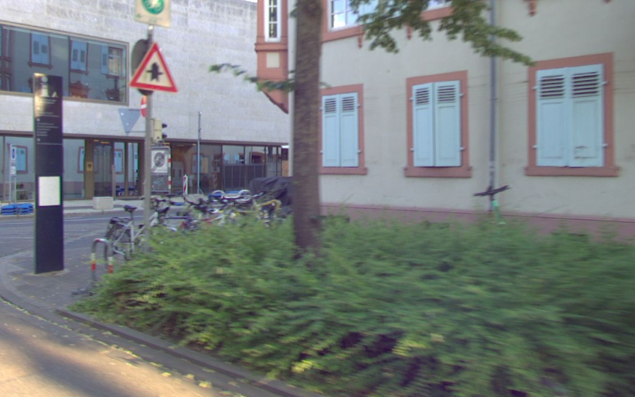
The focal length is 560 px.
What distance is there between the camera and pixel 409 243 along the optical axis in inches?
223

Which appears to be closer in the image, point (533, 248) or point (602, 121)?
point (533, 248)

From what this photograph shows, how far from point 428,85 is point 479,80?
1029 mm

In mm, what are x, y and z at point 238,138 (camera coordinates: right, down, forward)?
(-4188, -3180, 30080)

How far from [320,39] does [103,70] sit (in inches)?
1453

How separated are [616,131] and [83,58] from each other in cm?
3589

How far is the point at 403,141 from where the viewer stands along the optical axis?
11.5 metres

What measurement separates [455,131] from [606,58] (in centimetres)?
283

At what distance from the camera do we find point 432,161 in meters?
10.9

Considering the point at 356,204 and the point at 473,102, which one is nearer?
the point at 473,102

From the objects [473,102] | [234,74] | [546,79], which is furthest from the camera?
[473,102]

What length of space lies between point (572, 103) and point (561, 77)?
0.47 m

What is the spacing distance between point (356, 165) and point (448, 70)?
2.89 m

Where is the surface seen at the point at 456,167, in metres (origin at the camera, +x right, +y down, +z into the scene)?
(2.67, -0.58, 10.71)

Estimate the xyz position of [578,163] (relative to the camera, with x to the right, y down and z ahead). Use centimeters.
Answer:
(429, -57, 917)

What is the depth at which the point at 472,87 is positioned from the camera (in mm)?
10387

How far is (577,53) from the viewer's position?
912 cm

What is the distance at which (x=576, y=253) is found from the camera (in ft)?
16.1

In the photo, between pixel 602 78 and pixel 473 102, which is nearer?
pixel 602 78

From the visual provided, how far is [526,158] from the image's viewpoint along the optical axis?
32.2ft

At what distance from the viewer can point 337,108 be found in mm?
12548

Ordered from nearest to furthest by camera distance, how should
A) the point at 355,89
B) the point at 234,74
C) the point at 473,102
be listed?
the point at 234,74 < the point at 473,102 < the point at 355,89

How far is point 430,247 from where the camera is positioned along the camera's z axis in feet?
20.2
